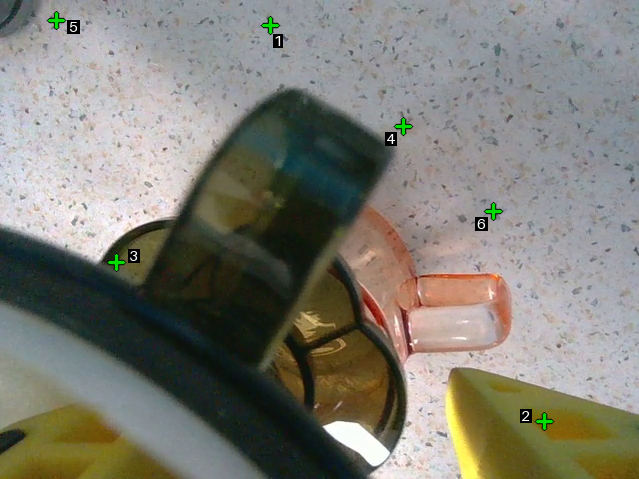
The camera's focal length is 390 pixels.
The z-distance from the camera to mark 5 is 19.0 cm.
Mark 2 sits 6.9 cm from the camera.
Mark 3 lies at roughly 10.3 cm from the camera.
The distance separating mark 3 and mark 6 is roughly 15.5 cm.
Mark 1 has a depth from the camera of 17.8 cm.
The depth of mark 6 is 17.9 cm.
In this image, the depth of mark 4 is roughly 17.8 cm.
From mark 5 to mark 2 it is 25.2 cm.
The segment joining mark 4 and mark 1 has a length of 7.7 cm.
